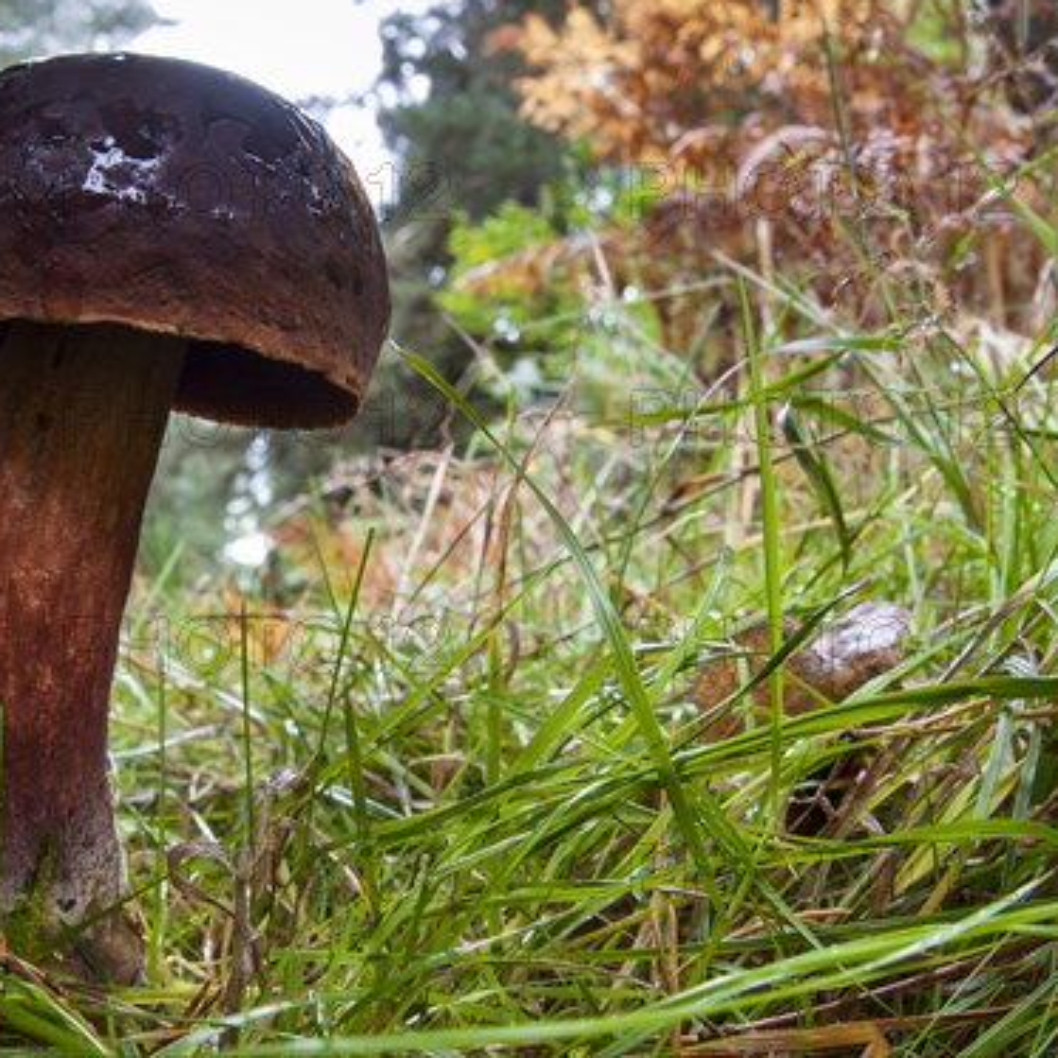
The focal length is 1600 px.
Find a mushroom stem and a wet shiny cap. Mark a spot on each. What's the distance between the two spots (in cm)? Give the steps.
Mushroom stem: pixel (35, 636), depth ≈ 25.8 cm
Wet shiny cap: pixel (140, 231), depth ≈ 23.4 cm
Difference across the image ≈ 6.5 cm
Depth difference = 25.8 − 23.4 = 2.4 cm
Distance = √(difference across the image² + depth difference²) = √(6.5² + 2.4²) = 6.9 cm
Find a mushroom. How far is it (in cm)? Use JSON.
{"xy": [66, 421], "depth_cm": 26.5}
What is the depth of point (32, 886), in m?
0.253
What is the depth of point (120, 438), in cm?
26.7
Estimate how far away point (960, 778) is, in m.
0.232
